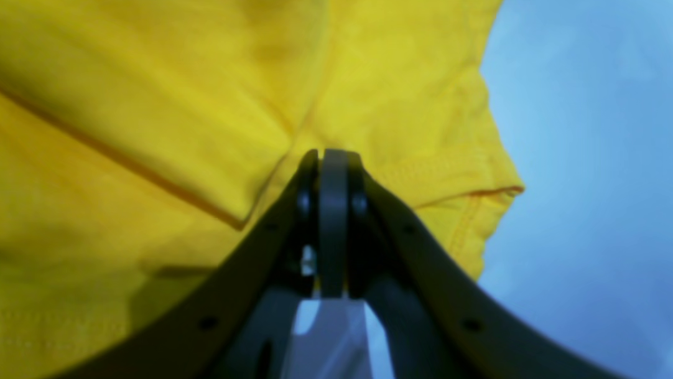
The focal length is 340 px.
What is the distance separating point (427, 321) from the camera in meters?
0.061

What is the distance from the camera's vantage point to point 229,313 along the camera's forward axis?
58 millimetres

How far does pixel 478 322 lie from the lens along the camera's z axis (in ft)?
0.187

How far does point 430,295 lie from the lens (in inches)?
2.44

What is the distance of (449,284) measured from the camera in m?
0.065

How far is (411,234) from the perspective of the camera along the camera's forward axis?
0.260 feet

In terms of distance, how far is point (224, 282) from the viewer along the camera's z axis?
6.6 cm

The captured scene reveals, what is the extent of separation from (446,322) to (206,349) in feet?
0.127

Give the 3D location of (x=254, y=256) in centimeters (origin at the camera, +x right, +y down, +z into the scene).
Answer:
(-1.8, 1.4, 7.4)

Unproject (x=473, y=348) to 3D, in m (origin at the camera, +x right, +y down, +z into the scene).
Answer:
(0.021, 0.025, 0.051)

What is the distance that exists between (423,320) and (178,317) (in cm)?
4.4

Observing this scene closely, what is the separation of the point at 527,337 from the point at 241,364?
0.048 m

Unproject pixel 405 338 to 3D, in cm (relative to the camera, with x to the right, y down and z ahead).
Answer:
(1.5, 3.2, 7.2)

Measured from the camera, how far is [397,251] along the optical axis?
74 mm

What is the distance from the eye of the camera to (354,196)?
0.303 feet
